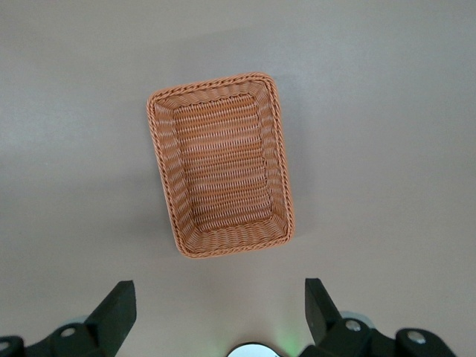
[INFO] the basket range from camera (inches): 23.4
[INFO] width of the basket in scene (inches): 9.4
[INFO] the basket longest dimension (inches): 13.2
